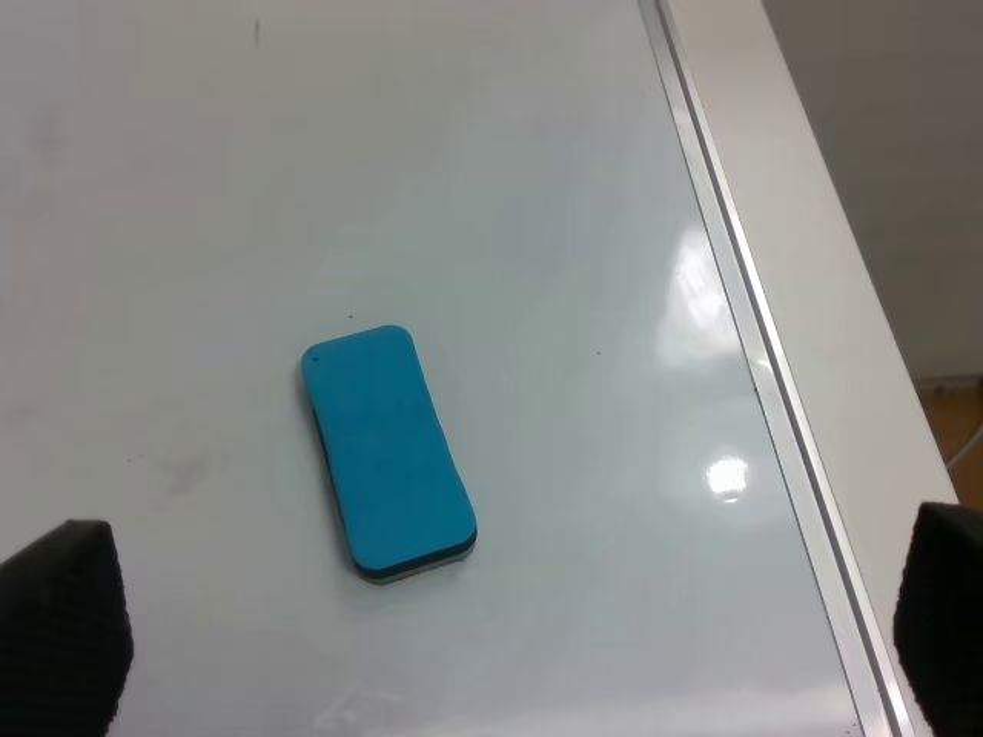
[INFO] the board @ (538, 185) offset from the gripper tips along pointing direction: 414 mm
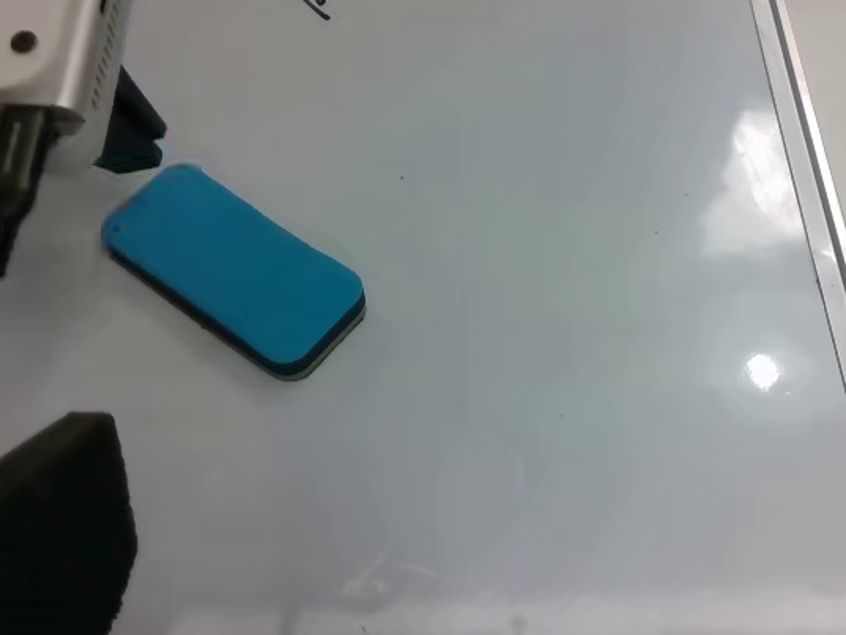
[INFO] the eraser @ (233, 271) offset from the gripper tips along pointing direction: 262 mm
